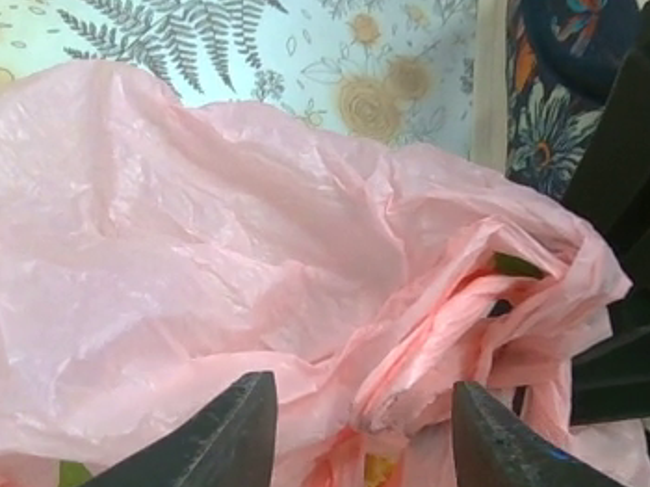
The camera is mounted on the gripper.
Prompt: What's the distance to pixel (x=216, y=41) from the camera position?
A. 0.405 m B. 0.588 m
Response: A

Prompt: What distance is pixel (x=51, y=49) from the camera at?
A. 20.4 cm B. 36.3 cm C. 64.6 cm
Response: B

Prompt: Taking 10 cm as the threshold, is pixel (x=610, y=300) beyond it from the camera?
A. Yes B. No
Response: A

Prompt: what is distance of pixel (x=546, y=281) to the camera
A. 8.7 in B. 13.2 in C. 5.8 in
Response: C

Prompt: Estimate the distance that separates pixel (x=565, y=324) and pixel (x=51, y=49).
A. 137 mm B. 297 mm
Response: B

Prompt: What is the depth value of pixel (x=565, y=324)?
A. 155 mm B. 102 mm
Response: A

